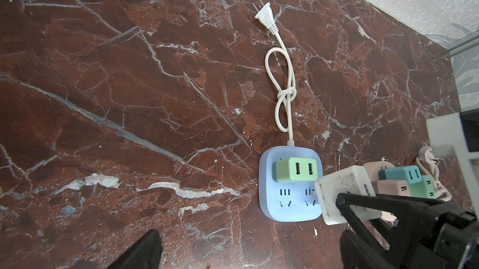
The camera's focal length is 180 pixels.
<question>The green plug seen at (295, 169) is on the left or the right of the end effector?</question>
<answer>right</answer>
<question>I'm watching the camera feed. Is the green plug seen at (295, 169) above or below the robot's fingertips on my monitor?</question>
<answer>above</answer>
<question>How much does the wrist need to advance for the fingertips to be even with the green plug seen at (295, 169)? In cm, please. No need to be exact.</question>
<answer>11</answer>
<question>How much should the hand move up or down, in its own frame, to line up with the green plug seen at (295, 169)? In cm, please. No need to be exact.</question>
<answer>4 down</answer>
